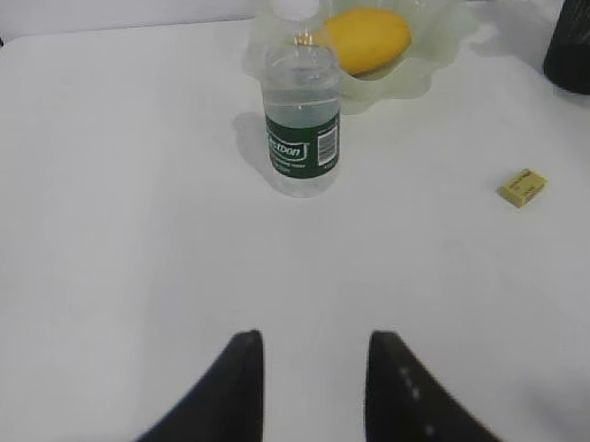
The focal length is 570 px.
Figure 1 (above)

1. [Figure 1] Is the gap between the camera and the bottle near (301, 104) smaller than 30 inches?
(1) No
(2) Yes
2
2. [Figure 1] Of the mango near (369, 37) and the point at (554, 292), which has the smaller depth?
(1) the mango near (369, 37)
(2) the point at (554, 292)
2
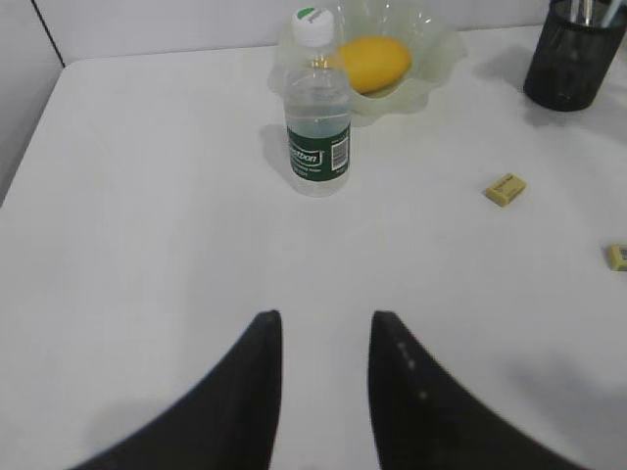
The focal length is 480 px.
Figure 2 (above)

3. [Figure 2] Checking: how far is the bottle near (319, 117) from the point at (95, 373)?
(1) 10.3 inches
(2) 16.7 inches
1
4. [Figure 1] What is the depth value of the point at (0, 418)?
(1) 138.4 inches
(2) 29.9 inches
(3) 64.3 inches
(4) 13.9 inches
4
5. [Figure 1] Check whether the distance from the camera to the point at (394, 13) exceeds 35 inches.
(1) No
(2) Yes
1
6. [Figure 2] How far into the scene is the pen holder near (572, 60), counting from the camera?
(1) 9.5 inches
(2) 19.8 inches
2
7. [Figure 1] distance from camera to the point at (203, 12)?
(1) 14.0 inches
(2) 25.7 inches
2
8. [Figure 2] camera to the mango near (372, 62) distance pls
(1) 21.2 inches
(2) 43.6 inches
1
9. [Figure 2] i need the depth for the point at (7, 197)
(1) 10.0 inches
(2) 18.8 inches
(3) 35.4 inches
2
